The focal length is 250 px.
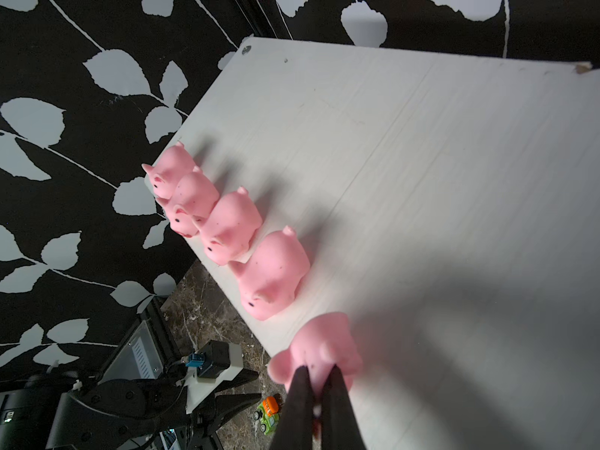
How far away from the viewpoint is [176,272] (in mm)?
797

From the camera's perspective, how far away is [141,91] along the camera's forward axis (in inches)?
22.20

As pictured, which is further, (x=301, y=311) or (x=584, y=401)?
(x=301, y=311)

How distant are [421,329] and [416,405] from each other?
0.027 metres

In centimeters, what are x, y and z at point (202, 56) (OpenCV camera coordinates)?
(-22.3, -36.4, 60.5)

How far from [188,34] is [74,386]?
24.51 inches

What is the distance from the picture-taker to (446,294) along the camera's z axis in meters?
0.106

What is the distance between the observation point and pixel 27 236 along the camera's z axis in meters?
0.551

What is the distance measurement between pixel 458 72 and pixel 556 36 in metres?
0.264

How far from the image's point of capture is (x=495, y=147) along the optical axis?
4.67 inches

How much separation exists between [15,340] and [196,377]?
63.4 centimetres

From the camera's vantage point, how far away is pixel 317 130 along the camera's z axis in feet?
0.611

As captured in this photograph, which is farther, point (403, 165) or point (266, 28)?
point (266, 28)

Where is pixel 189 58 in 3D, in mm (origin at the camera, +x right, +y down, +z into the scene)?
(-246, -350, 592)

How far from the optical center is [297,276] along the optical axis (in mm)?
133

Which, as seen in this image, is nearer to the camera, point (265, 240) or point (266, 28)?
point (265, 240)

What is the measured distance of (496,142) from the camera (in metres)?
0.119
